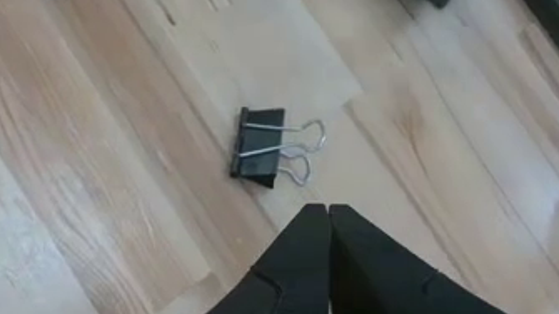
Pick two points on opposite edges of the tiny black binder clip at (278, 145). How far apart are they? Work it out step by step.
True size: about 3.3 cm
Endpoints: (270, 188), (285, 116)
Size in the image = sqrt((285 - 270)^2 + (188 - 116)^2) = 74 px
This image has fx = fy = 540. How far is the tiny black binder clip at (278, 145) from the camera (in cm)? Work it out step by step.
Distance from the camera = focal length * true size / size in the image = 540 * 3.3 / 74 = 24.1 cm
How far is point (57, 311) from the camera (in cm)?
17.6
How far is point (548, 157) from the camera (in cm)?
36.1
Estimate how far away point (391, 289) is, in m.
0.070
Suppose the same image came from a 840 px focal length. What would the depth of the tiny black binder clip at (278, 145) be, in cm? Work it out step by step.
Distance from the camera = focal length * true size / size in the image = 840 * 3.3 / 74 = 37.5 cm
